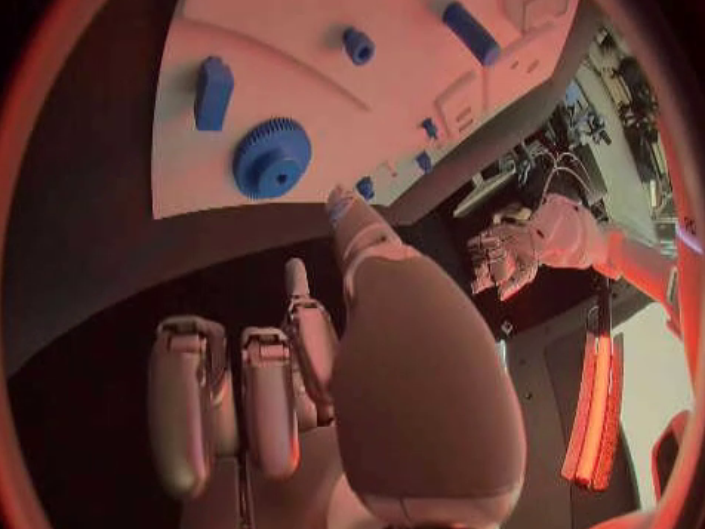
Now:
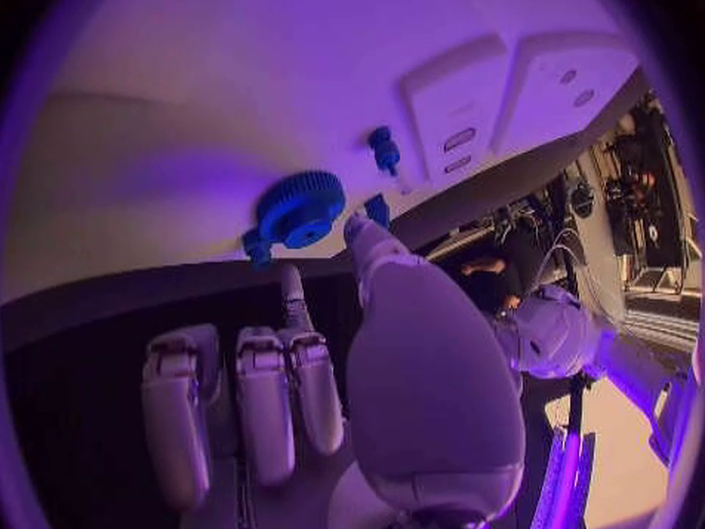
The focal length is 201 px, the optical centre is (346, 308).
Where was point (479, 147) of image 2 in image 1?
[476, 112]
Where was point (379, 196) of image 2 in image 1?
[425, 152]
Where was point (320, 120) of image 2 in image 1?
[407, 119]
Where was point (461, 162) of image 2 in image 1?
[468, 123]
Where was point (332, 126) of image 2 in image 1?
[411, 121]
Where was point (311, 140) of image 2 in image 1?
[402, 127]
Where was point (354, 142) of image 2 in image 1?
[417, 126]
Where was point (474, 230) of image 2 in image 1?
[498, 175]
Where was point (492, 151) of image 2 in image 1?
[485, 111]
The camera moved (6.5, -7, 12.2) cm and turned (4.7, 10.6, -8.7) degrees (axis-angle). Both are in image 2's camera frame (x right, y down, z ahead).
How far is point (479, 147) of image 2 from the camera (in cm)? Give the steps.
Same point in image 1: (476, 112)
Lens distortion: too large to triangulate
Estimated depth ≈ 11.9 cm
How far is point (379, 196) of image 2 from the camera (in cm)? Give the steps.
Same point in image 1: (425, 152)
Lens distortion: too large to triangulate
Estimated depth ≈ 16.6 cm
